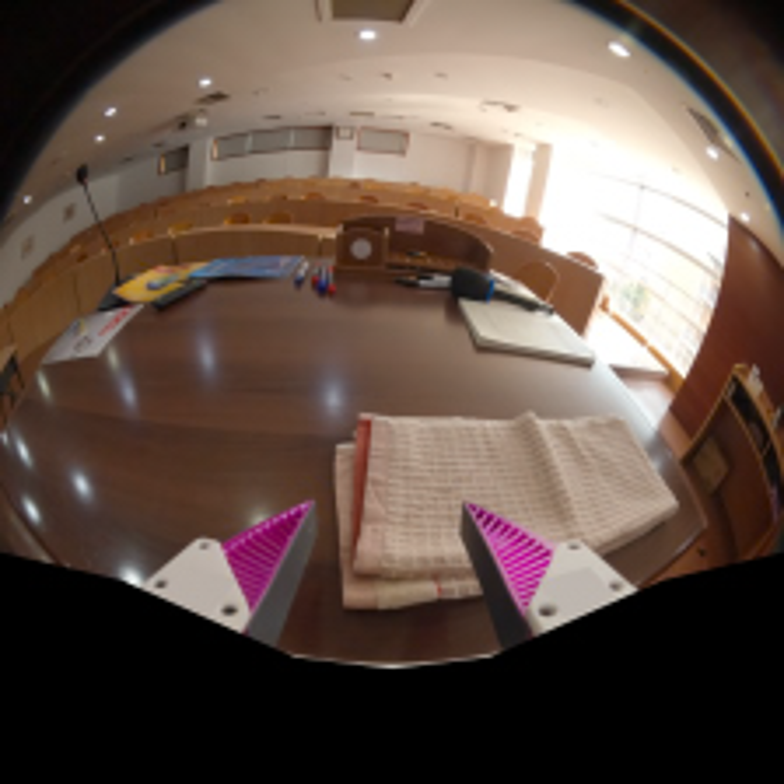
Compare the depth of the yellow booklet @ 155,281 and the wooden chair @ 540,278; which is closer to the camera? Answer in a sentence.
Between the yellow booklet @ 155,281 and the wooden chair @ 540,278, the one that comes first in depth is the yellow booklet.
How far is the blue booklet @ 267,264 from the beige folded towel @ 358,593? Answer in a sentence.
A string stretched from the blue booklet @ 267,264 to the beige folded towel @ 358,593 would measure 77.2 cm.
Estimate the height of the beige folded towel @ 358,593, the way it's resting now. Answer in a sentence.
The beige folded towel @ 358,593 rises 2.5 cm from the table.
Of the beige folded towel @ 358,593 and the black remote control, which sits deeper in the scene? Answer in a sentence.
When the beige folded towel @ 358,593 and the black remote control are compared by camera distance, the farther is the black remote control.
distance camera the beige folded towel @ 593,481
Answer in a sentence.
The camera sees the beige folded towel @ 593,481 at a depth of 25.8 cm.
